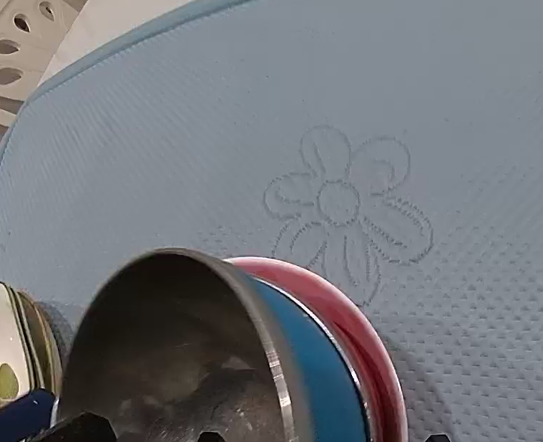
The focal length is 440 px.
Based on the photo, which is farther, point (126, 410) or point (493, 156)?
point (493, 156)

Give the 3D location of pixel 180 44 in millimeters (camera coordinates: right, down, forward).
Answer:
(-85, -166, 383)

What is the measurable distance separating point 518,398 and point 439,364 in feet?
0.127

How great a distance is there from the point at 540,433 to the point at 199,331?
0.146 metres

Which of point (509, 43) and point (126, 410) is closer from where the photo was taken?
point (126, 410)

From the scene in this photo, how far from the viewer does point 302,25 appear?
319mm

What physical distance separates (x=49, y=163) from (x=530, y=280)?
0.412m

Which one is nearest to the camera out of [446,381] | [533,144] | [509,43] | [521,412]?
[521,412]

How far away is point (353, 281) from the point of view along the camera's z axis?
0.211m

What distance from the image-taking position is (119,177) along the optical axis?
13.03 inches

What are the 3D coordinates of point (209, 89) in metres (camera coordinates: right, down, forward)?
(-0.048, -0.102, 0.328)

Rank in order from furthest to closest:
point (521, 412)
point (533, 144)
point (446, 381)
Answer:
1. point (533, 144)
2. point (446, 381)
3. point (521, 412)

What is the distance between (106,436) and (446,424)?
0.136 m

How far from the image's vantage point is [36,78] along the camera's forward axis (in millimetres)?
644

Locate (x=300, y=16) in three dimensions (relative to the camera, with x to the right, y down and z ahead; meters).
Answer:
(0.018, -0.164, 0.326)

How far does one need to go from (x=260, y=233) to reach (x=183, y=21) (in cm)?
27.0

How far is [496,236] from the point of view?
19.0cm

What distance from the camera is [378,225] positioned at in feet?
0.718

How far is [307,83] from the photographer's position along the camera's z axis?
28.6 cm

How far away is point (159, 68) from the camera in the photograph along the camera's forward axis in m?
0.379

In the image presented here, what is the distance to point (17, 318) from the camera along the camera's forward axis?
0.249 m

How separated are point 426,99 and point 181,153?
0.166 m

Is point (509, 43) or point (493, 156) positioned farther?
point (509, 43)
